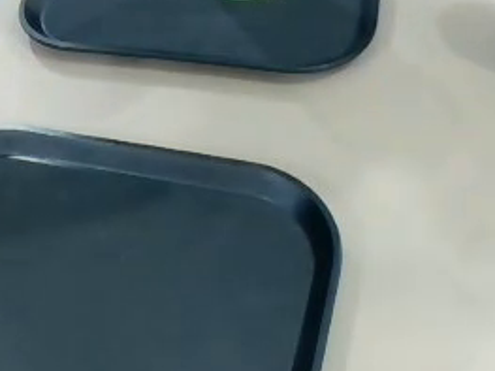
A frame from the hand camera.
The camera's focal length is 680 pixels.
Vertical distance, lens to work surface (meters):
0.321
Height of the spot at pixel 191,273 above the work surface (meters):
0.000
